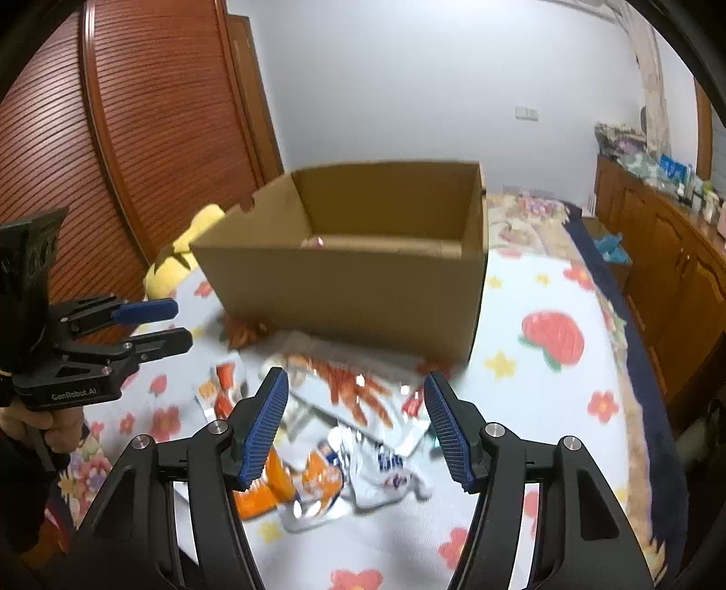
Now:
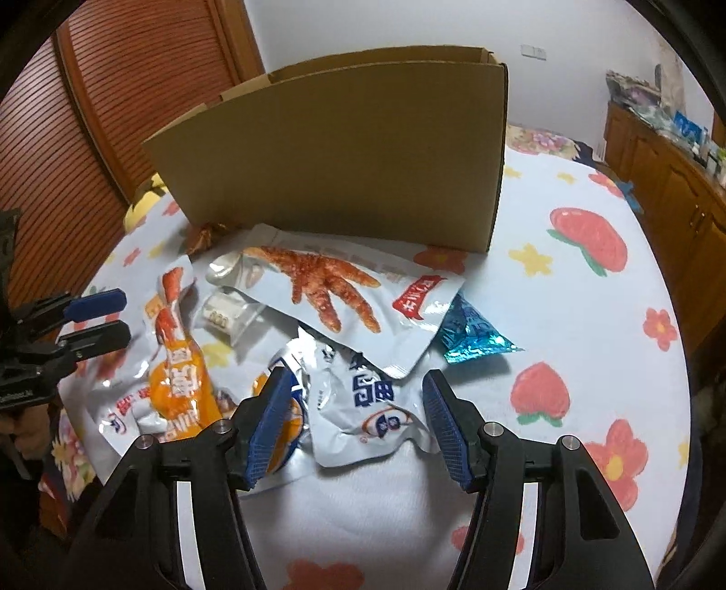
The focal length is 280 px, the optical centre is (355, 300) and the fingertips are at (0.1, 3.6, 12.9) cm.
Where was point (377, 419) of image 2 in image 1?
[393, 478]
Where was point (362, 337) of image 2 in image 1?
[382, 431]
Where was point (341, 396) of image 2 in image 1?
[371, 466]
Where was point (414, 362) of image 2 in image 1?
[415, 445]
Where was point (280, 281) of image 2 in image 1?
[320, 386]
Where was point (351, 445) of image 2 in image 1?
[377, 494]
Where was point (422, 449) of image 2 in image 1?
[422, 497]
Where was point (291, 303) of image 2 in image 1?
[331, 404]
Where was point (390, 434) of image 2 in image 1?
[401, 486]
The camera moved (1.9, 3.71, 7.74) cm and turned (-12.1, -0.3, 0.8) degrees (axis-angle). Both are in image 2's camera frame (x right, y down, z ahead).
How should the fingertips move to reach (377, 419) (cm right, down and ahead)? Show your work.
In image 1: (393, 478)
Lens distortion: too large to triangulate
Depth ≈ 11.0 cm
Right of the camera ≈ 0.9 cm
Down from the camera ≈ 5.0 cm
From the fingertips = (right, down, depth) - fingertips = (0.9, 5.0, 11.0) - (0.1, 3.6, 12.9) = (0.8, 1.4, -1.9) cm
Between the fingers? yes
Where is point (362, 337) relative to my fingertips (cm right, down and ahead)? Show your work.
In image 1: (382, 431)
Lens distortion: too large to triangulate
Depth ≈ 13.1 cm
Right of the camera = (x - centre x) · depth / focal length = (362 - 355) · 13.1 / 280 = 0.3 cm
Down from the camera = (y - centre y) · depth / focal length = (337 - 300) · 13.1 / 280 = 1.7 cm
From the fingertips = (right, down, depth) - fingertips = (0.3, 1.7, 13.1) - (0.1, 3.6, 12.9) = (0.2, -1.9, 0.2) cm
Between the fingers? no
